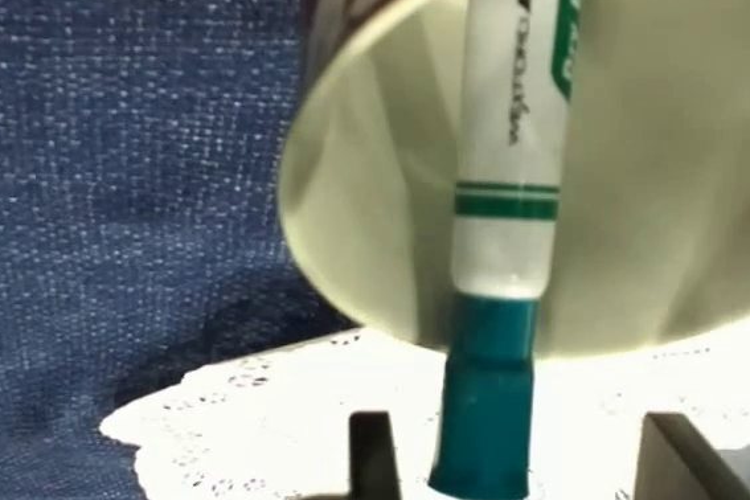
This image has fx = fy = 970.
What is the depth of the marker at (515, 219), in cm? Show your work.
Actual span ≈ 1.6 cm
Endpoints: (454, 215), (555, 223)
Span in pixels = √((555 − 454)² + (223 − 215)²) = 101 px
Distance from the camera = focal length × actual span / span in pixels = 970 × 1.6 / 101 = 15.4 cm
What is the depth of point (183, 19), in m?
0.22
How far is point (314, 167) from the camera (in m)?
0.14
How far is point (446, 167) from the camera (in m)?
0.16
